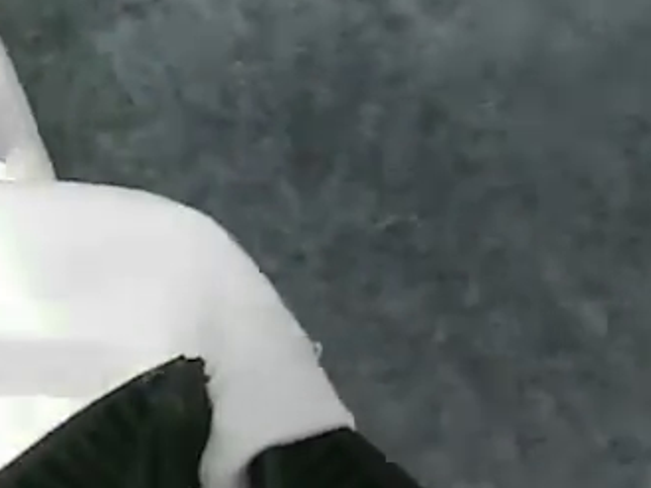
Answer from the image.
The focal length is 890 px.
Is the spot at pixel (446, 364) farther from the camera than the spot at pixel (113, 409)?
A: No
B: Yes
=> B: Yes
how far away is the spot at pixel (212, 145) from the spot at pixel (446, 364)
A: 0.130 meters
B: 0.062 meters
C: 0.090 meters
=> C: 0.090 meters
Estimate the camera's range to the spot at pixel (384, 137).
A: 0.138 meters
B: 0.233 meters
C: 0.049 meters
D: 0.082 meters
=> B: 0.233 meters
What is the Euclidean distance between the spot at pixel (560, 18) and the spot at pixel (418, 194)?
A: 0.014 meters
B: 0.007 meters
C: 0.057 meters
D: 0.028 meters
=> C: 0.057 meters
